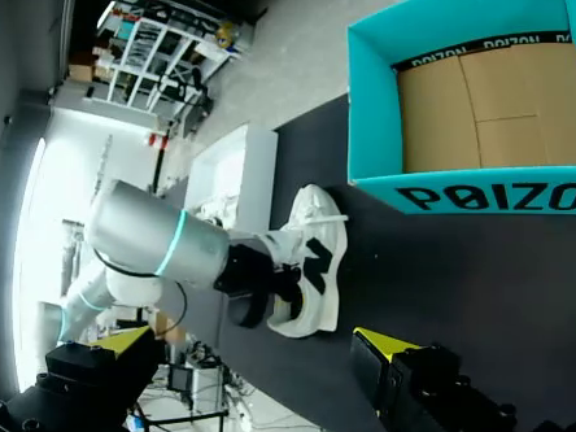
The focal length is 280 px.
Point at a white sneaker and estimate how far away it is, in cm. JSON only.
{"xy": [312, 244], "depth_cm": 47.4}
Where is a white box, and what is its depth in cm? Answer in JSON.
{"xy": [231, 175], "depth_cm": 89.3}
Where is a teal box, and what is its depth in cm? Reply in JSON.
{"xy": [410, 39], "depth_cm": 31.2}
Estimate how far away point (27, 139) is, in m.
3.38
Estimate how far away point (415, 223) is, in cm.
37.8
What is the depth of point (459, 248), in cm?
31.1
